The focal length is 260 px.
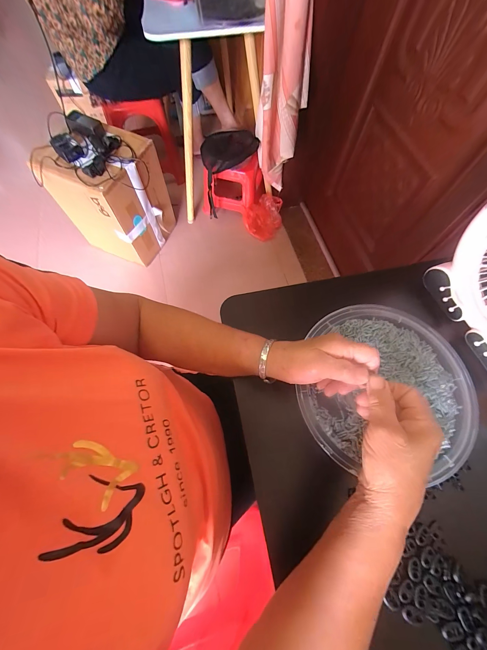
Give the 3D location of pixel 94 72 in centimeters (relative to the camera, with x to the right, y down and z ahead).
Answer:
(-59.3, -100.3, 101.9)

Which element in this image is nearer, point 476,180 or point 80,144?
point 476,180

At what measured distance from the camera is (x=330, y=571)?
219 millimetres

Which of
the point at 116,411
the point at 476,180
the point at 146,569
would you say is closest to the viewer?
the point at 146,569

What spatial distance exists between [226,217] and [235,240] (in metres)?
0.130

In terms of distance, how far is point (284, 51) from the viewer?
88.5 centimetres

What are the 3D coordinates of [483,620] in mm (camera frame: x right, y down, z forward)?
(250, 307, 266)

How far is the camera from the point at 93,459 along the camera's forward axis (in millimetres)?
199

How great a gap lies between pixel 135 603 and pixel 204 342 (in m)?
0.233

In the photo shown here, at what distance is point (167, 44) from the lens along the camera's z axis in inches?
37.13

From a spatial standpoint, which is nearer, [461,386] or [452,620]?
[452,620]

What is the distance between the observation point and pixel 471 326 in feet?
1.238

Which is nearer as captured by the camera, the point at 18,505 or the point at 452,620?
the point at 18,505

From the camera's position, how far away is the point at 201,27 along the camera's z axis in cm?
87.3

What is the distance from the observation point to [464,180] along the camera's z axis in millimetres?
654

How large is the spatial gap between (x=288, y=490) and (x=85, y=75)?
1.588 meters

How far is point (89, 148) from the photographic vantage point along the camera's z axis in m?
0.961

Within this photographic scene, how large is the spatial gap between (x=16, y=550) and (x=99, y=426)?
0.081 metres

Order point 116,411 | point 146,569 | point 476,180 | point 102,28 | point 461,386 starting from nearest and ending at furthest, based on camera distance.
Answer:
point 146,569, point 116,411, point 461,386, point 476,180, point 102,28

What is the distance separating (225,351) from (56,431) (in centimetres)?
18.3

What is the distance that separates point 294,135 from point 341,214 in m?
0.450

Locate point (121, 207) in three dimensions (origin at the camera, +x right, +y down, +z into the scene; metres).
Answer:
(-0.483, -0.466, 1.015)

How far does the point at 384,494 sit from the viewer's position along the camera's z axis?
0.218 m
